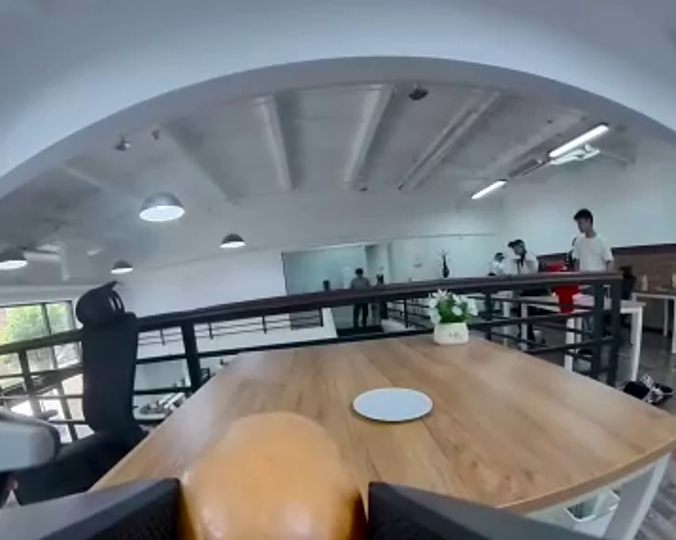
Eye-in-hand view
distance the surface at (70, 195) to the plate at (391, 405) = 6.06 m
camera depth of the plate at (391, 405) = 0.53 m
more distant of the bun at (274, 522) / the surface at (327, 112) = The surface at (327, 112)
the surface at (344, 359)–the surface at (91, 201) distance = 5.98 m
